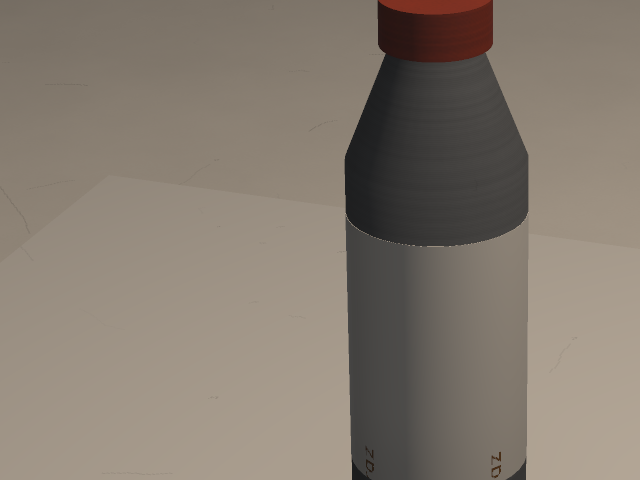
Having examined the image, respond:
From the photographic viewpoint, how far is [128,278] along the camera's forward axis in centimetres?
85.5

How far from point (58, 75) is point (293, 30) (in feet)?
0.36

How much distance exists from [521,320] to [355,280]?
0.05 m

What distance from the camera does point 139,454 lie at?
0.74 meters

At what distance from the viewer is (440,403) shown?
674 millimetres

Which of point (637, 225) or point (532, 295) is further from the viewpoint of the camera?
point (637, 225)

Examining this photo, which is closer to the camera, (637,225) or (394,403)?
(394,403)

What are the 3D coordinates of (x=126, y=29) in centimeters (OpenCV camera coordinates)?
(-8.4, -9.2, 109.5)

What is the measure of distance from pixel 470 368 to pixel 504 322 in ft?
0.05

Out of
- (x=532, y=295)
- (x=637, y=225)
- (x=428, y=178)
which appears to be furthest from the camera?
(x=637, y=225)

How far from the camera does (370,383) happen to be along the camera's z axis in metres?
0.68

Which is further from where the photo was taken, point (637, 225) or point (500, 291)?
point (637, 225)

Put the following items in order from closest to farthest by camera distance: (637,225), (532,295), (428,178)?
1. (428,178)
2. (532,295)
3. (637,225)

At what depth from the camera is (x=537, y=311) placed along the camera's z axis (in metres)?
0.82

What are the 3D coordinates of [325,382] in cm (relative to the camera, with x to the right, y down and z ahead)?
(0.2, 4.4, 78.1)

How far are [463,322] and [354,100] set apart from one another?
35.4 cm

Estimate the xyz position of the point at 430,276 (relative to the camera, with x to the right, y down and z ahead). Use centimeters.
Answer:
(2.9, 1.0, 65.9)

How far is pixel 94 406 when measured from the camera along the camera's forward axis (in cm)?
77.0

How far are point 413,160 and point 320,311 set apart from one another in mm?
184

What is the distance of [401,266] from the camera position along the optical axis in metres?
0.66

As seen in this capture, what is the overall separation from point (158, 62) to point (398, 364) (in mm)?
408

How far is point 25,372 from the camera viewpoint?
2.600 feet

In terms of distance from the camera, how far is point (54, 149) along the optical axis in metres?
0.97
